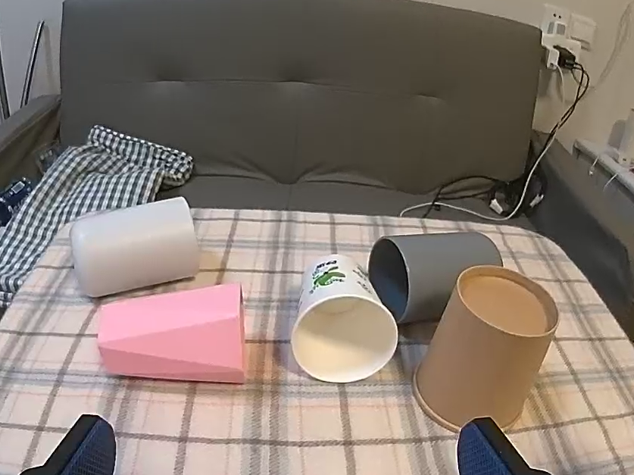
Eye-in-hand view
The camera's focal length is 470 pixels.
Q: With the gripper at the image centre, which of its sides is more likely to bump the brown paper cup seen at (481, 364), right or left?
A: Right
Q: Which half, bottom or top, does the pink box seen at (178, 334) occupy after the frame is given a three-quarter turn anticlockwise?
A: Top
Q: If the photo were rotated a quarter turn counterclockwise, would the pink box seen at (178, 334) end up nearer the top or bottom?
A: Bottom
